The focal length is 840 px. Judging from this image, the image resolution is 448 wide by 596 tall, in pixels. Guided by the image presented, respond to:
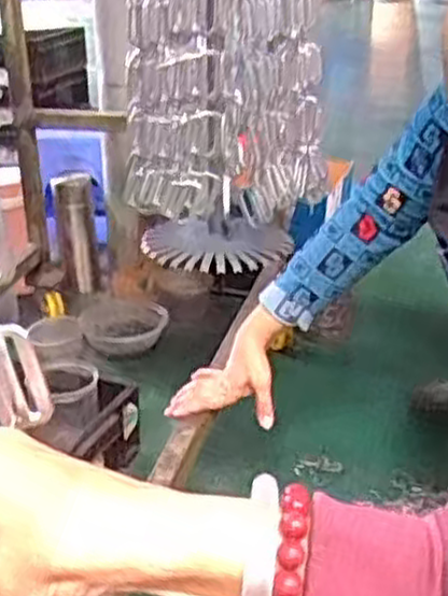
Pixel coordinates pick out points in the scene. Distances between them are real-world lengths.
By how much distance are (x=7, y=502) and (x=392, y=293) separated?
1.39m

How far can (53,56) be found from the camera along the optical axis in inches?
84.26

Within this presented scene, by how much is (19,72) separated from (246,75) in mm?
638

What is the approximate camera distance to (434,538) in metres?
0.30

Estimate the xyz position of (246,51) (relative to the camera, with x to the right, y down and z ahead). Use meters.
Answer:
(0.026, -0.292, 0.990)

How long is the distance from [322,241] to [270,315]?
0.11 m

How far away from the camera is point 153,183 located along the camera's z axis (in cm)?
106.9

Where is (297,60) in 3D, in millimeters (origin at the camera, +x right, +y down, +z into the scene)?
(89, -290, 1026)

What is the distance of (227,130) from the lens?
1036 mm

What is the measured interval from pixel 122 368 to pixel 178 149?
0.59 metres

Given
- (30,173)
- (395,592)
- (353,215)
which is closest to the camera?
(395,592)

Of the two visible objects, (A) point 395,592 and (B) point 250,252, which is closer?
(A) point 395,592

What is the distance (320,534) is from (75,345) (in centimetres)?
125.7

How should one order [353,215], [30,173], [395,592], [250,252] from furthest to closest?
[30,173]
[250,252]
[353,215]
[395,592]

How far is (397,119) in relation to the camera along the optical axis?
2.85m

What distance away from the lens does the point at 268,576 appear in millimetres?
290

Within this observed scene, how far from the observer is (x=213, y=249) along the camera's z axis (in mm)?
1154

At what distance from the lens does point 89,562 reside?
0.952 ft

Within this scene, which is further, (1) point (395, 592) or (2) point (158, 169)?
(2) point (158, 169)

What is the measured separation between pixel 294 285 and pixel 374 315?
602 mm

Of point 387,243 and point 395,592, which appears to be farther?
point 387,243

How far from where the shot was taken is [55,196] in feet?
5.61

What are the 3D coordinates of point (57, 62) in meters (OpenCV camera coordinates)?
(-0.434, -0.613, 2.155)
